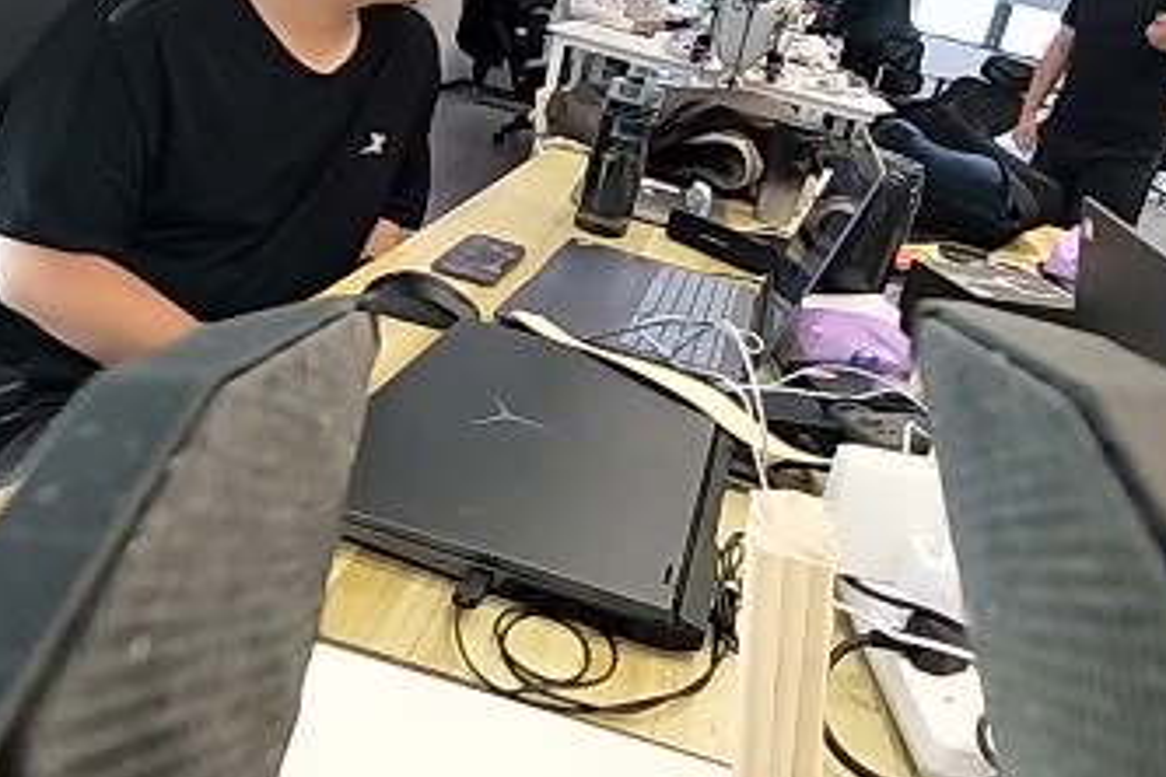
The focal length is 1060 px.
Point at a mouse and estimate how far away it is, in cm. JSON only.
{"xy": [411, 292], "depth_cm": 97.7}
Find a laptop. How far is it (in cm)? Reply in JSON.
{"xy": [526, 463], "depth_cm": 70.2}
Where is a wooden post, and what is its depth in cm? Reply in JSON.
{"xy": [789, 544], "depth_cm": 23.4}
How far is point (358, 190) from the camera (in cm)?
116.6
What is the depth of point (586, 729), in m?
0.498
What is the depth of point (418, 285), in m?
0.991
